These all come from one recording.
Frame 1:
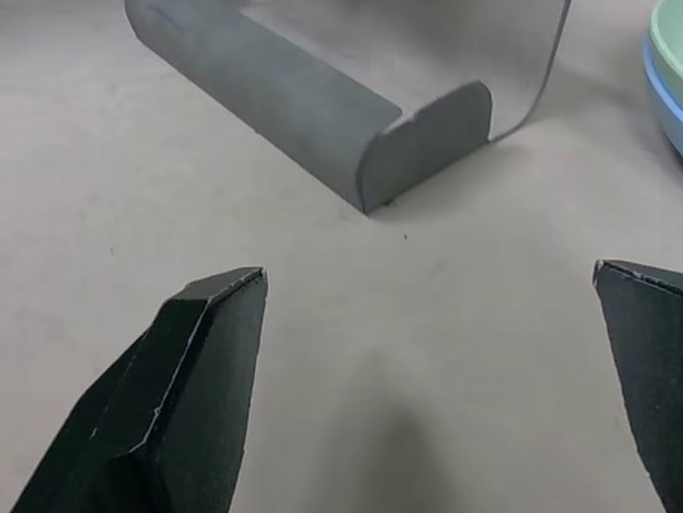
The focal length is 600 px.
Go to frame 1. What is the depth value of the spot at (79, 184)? The estimated depth of the spot at (79, 184) from the camera is 7.2 inches.
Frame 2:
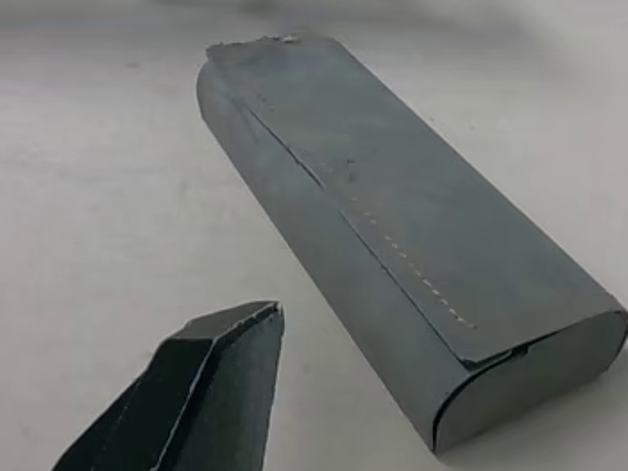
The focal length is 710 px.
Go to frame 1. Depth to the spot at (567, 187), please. Along the camera's viewing axis, the spot at (567, 187) is 7.1 inches out.
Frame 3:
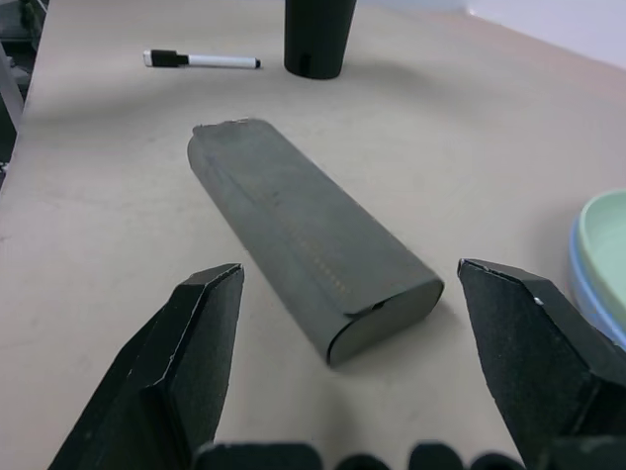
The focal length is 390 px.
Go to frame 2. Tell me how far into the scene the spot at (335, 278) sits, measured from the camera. By my estimate, the spot at (335, 278) is 6.8 inches from the camera.
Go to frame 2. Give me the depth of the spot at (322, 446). From where the picture was taken, the spot at (322, 446) is about 6.1 inches away.
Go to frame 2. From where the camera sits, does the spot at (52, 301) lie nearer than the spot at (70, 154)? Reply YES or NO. YES
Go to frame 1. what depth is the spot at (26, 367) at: The estimated depth of the spot at (26, 367) from the camera is 5.5 inches.
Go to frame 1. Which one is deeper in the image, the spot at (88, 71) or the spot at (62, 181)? Of the spot at (62, 181) and the spot at (88, 71), the more distant from the viewpoint is the spot at (88, 71).
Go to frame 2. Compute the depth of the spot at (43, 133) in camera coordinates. The depth at the spot at (43, 133) is 9.3 inches.
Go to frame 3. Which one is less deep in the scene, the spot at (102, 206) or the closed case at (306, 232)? Out of the spot at (102, 206) and the closed case at (306, 232), closest to the camera is the closed case at (306, 232).
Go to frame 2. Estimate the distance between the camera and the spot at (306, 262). The spot at (306, 262) appears at a camera distance of 7.5 inches.
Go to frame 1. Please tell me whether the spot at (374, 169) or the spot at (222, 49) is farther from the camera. From the camera's viewpoint, the farther of the spot at (374, 169) and the spot at (222, 49) is the spot at (222, 49).
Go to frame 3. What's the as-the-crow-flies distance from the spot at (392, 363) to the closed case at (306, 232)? The distance of the spot at (392, 363) from the closed case at (306, 232) is about 2.4 inches.
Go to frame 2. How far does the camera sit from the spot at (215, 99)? The picture puts the spot at (215, 99) at a depth of 9.1 inches.
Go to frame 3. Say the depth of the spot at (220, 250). The spot at (220, 250) lies at roughly 7.2 inches from the camera.
